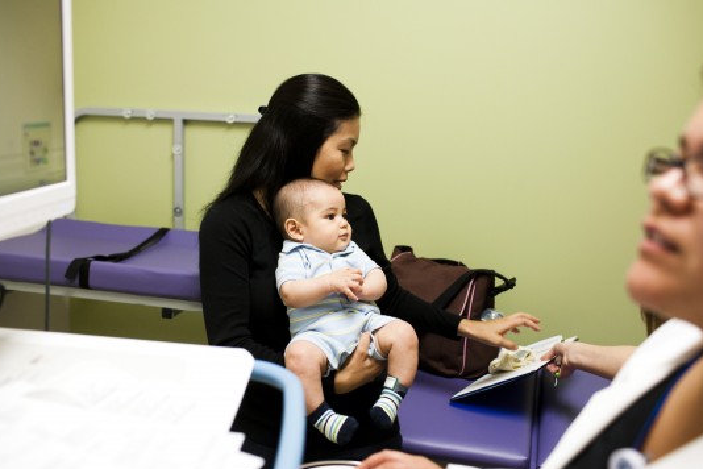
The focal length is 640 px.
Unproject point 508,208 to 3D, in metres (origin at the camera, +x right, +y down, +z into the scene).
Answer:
(0.57, -0.09, 2.29)

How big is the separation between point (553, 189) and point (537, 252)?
24 cm

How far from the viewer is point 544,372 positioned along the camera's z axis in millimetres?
1944

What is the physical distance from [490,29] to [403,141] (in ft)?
1.60

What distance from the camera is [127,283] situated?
1.72 meters

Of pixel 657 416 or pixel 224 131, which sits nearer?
pixel 657 416

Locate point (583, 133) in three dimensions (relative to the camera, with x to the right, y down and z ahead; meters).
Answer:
(0.81, -0.35, 2.21)

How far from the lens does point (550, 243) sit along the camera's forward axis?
229 cm

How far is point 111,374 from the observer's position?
0.78m

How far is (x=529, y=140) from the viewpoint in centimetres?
224

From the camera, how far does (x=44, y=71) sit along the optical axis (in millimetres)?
977

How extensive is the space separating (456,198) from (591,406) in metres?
1.48

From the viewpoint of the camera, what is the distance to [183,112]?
7.90ft

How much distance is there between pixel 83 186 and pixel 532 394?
74.2 inches

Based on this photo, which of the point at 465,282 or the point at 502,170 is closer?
the point at 465,282

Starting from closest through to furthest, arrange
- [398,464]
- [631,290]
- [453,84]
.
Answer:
[631,290], [398,464], [453,84]

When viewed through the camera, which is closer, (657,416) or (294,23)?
(657,416)

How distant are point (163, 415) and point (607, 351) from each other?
1143mm

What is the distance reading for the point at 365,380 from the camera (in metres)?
1.39

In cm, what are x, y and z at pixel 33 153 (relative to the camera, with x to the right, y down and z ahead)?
(-48, -12, 96)

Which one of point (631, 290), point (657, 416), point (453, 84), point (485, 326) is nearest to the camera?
point (631, 290)

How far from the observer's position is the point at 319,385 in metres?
1.32

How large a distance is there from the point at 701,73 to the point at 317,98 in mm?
927
